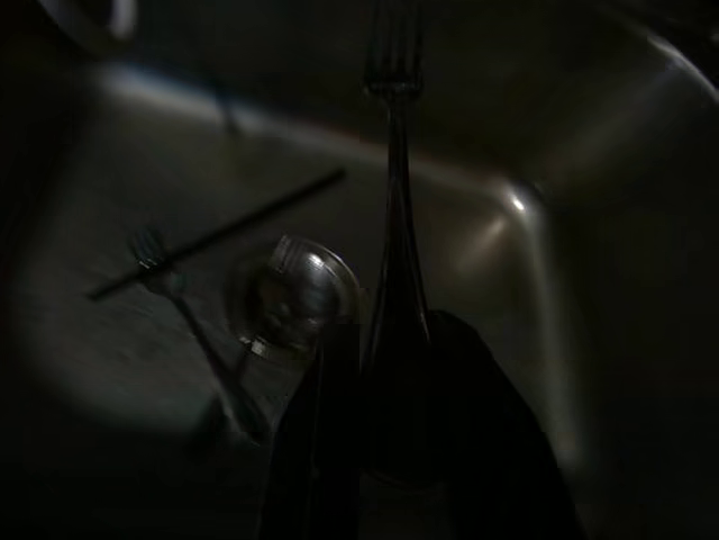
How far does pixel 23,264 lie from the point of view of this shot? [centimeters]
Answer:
30.5
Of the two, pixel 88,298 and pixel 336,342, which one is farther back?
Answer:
pixel 88,298
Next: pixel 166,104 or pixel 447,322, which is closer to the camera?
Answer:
pixel 447,322
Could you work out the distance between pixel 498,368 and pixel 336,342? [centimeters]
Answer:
3.2
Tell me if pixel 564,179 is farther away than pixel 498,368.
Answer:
yes
